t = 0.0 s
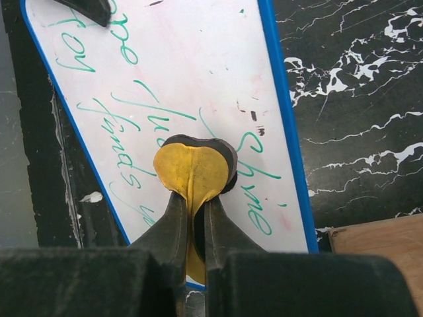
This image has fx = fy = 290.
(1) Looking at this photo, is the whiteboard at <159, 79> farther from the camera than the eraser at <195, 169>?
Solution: Yes
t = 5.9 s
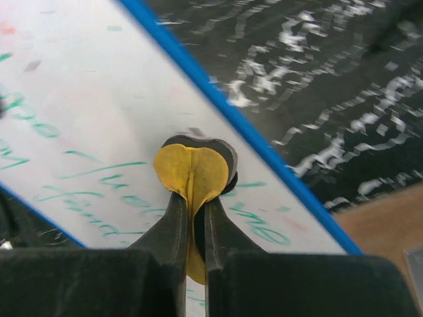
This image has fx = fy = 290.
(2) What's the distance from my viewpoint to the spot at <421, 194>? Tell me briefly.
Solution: 32 cm or so.
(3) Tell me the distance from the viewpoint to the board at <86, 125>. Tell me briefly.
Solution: 16 cm or so.
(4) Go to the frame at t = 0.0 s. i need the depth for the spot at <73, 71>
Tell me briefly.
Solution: 23 cm or so.
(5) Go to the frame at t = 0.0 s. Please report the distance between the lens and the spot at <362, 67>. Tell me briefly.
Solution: 32 cm.
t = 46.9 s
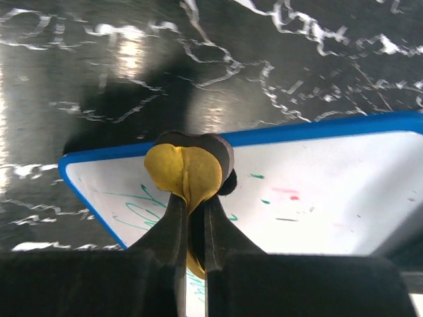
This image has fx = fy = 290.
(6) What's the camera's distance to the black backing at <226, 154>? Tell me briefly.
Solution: About 12 cm.
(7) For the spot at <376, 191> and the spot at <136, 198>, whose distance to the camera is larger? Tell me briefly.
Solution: The farther one is the spot at <136, 198>.
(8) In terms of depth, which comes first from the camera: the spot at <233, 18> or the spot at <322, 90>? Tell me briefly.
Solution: I'd say the spot at <233, 18>.
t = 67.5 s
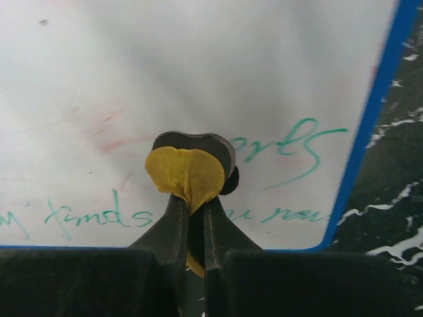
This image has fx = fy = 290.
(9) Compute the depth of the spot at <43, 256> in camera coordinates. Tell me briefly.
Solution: It's about 3 cm away.
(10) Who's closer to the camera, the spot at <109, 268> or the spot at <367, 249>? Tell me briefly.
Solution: the spot at <109, 268>
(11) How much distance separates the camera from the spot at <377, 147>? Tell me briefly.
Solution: About 19 cm.
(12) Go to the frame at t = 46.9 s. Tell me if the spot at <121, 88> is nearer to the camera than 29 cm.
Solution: Yes
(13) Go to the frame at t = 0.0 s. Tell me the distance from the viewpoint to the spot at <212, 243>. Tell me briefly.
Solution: Roughly 8 cm.
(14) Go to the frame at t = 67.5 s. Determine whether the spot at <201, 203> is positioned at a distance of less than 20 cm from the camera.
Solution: Yes
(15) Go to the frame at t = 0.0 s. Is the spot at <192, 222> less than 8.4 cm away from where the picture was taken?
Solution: No
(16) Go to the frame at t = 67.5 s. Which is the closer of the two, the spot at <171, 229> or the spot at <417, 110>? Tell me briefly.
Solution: The spot at <171, 229>.
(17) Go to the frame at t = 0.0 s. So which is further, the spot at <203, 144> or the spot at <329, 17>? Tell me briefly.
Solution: The spot at <329, 17> is the more distant one.
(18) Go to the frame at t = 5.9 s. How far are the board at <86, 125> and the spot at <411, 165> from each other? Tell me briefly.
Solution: That's roughly 34 cm.
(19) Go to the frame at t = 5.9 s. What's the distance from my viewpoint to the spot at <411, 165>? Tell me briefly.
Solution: Around 33 cm.
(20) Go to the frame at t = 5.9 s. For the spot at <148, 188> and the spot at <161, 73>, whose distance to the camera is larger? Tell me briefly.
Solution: The spot at <148, 188> sits farther back.
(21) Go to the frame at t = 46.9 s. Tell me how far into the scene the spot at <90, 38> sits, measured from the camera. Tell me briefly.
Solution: It's roughly 18 cm from the lens.
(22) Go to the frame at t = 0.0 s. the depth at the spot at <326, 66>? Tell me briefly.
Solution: 33 cm or so.
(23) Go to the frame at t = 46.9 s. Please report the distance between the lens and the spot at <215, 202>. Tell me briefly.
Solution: The depth is 12 cm.
